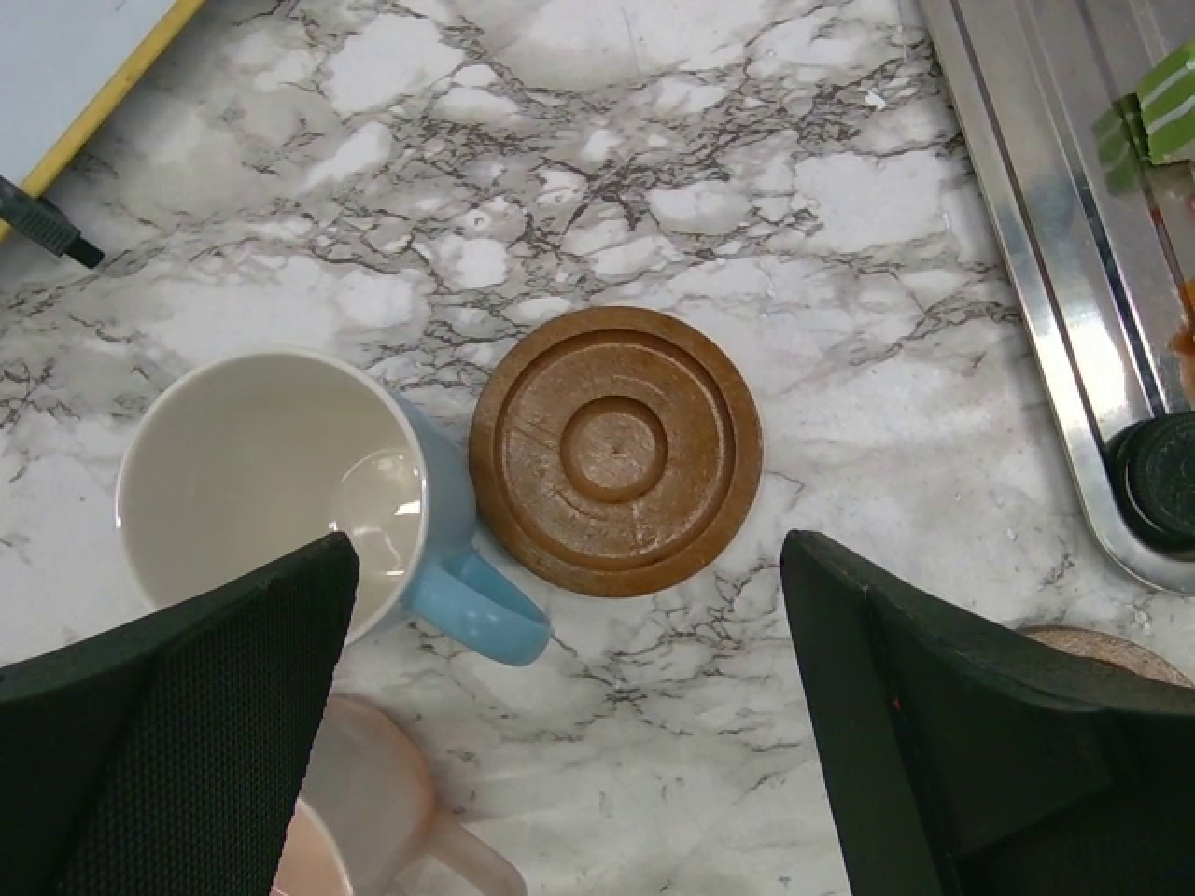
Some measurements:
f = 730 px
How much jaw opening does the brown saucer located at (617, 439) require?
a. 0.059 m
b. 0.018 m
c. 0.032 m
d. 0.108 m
d
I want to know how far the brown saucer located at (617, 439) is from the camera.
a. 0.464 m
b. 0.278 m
b
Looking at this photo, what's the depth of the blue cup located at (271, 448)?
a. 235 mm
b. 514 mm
a
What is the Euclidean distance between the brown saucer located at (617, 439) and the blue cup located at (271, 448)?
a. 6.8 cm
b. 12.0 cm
b
